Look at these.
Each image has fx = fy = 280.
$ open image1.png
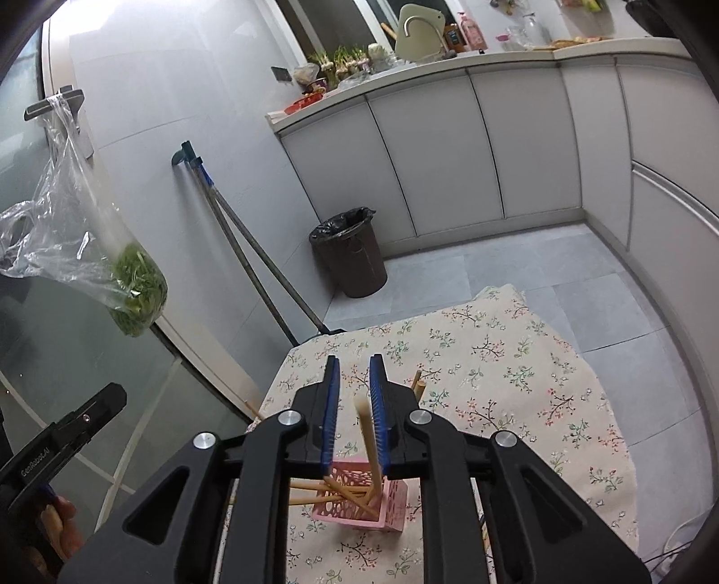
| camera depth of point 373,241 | 1.09 meters |
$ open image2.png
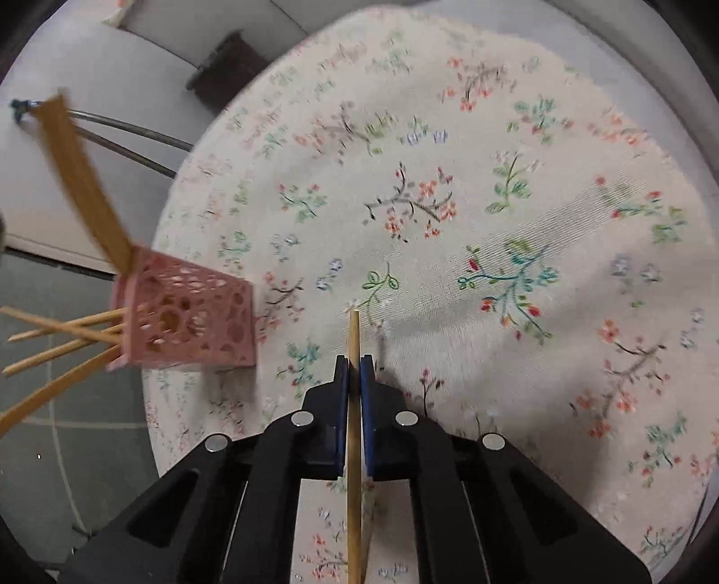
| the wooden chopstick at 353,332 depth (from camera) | 0.14 meters |
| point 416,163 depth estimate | 0.15 meters |
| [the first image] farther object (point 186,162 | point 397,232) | Point 397,232 |
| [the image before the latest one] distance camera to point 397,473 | 0.06 meters |
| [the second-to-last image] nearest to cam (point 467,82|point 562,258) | Point 467,82 |
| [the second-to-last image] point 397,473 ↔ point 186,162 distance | 0.81 meters |
